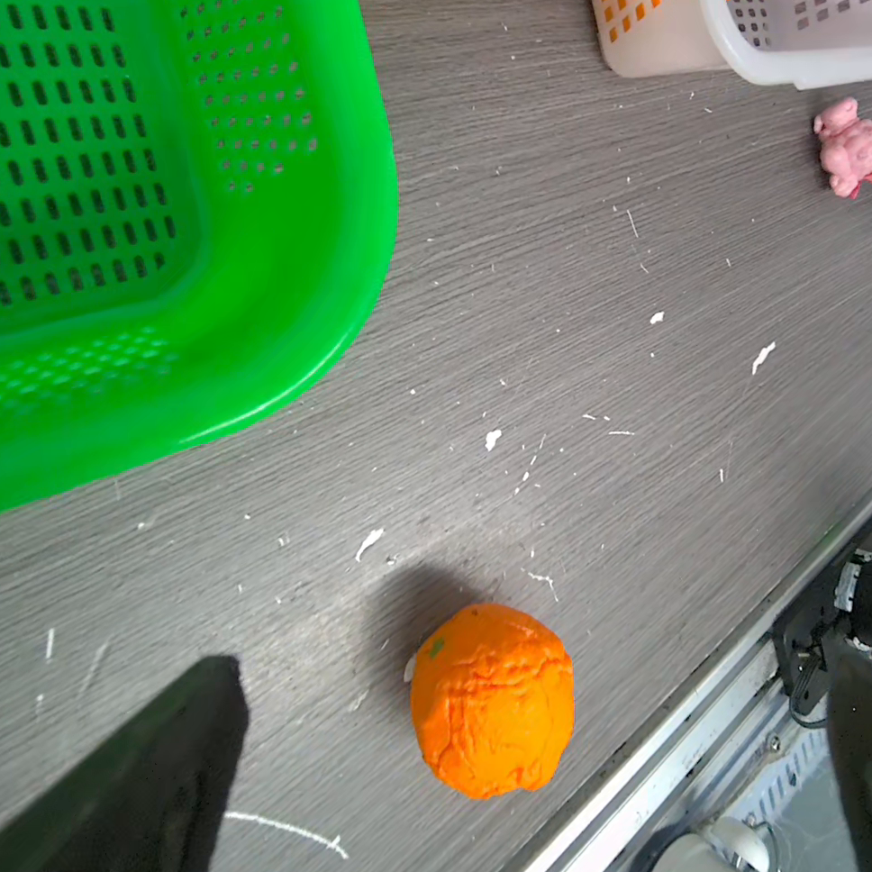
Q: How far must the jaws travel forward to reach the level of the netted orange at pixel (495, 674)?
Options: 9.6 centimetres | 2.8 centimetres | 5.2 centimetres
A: 9.6 centimetres
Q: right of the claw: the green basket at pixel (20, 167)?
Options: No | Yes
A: No
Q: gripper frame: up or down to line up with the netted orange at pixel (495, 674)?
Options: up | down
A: down
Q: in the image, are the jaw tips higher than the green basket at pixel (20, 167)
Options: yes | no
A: no
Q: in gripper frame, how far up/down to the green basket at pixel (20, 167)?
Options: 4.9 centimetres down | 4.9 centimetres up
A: 4.9 centimetres up
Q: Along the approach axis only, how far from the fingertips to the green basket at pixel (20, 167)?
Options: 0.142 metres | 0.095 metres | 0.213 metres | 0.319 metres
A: 0.142 metres
